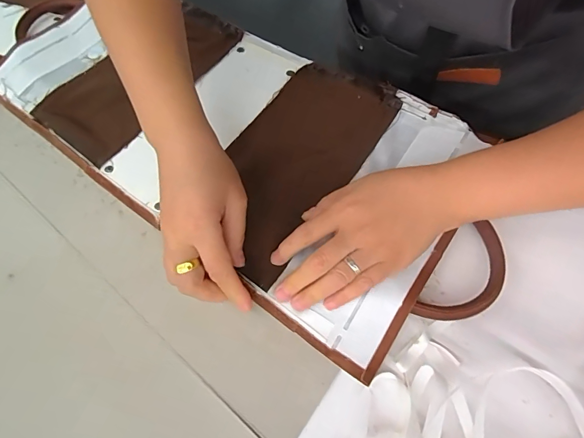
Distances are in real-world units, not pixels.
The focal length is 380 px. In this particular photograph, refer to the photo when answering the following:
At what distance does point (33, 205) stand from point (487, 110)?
1.562 ft

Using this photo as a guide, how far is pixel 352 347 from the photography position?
277mm

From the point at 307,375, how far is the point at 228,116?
9.94 inches

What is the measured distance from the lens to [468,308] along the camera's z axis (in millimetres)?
271

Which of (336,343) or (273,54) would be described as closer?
(336,343)

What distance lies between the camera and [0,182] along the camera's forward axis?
0.373 m

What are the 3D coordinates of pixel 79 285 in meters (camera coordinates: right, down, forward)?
(-0.180, 0.055, 0.324)

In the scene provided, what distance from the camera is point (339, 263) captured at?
0.274 m

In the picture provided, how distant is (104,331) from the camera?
1.014 ft

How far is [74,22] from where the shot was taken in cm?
46.0

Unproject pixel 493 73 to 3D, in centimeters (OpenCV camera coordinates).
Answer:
(20.7, -15.0, 37.5)

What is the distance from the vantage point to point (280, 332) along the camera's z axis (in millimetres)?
291

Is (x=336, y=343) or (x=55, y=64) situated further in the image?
(x=55, y=64)

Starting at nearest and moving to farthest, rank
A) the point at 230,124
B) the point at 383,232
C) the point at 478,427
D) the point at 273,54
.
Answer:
1. the point at 478,427
2. the point at 383,232
3. the point at 230,124
4. the point at 273,54

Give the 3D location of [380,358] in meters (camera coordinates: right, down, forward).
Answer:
(0.062, 0.097, 0.271)

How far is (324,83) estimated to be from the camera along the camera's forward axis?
38.8 centimetres

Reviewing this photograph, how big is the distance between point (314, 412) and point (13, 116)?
42.9 cm

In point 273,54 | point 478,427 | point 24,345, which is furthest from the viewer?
point 273,54

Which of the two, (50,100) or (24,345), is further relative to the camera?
(50,100)

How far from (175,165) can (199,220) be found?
4.3 cm

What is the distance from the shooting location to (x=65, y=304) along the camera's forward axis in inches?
12.50

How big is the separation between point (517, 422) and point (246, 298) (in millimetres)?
199

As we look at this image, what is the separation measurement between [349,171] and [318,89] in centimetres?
10.9
